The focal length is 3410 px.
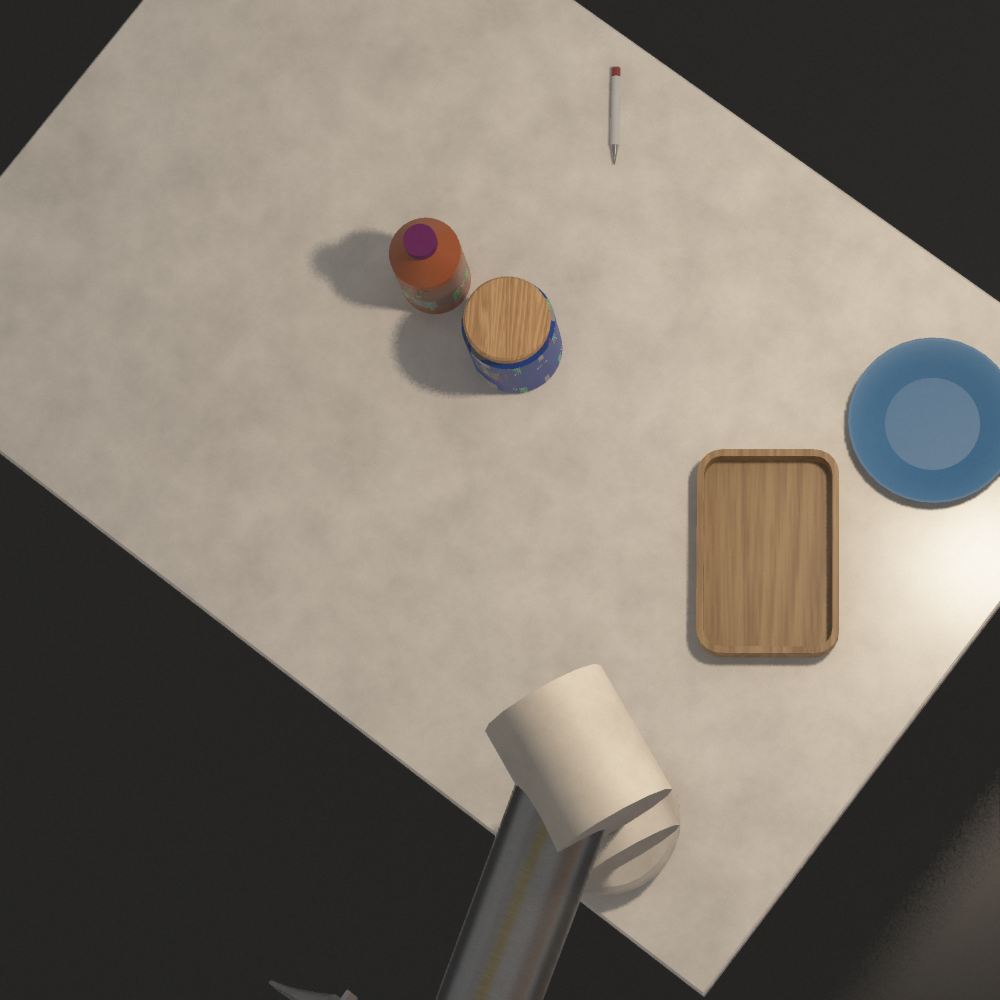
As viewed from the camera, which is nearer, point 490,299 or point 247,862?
point 490,299

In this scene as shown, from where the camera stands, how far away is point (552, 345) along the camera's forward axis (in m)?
3.071

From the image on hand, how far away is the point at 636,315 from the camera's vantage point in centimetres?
315.6

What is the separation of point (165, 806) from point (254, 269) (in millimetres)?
1061

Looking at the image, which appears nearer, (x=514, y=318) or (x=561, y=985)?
(x=514, y=318)

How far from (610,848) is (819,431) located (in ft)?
1.617

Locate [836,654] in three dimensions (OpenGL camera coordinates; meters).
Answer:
(0.304, -0.139, -3.078)

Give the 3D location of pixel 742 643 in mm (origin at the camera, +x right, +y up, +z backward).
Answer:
(219, -130, -3085)

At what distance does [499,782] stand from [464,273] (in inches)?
18.33

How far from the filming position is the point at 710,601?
10.153 ft

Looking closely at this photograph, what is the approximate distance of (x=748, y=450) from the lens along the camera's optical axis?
3.095 m

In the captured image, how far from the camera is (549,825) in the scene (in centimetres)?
261.9

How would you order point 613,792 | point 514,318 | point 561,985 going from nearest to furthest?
point 613,792 → point 514,318 → point 561,985

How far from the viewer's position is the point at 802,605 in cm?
308.7

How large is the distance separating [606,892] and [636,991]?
979mm

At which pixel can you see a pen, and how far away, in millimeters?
(615, 111), 3188 millimeters

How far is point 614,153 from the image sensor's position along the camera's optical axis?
125.28 inches

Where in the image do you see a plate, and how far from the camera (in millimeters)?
(928,420), 3109 millimeters

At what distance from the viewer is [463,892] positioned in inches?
158.15
